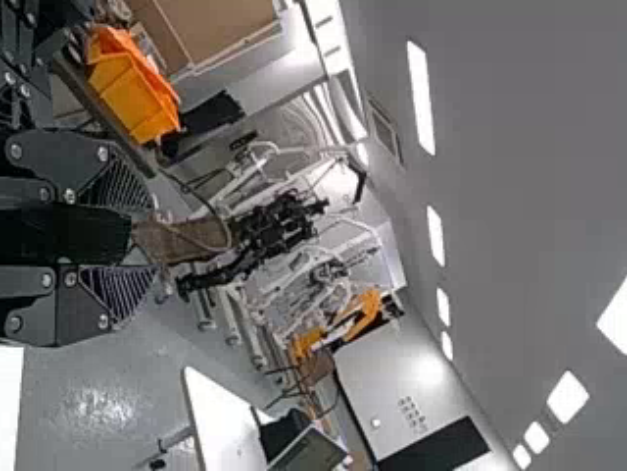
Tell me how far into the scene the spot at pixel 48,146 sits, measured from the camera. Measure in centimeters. 12.5
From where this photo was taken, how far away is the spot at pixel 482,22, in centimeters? 295.7
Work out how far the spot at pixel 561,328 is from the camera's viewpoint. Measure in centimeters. 407.7
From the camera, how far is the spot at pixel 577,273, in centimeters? 340.3
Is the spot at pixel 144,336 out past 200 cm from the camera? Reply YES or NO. YES
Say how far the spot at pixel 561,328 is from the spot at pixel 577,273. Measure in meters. 0.921
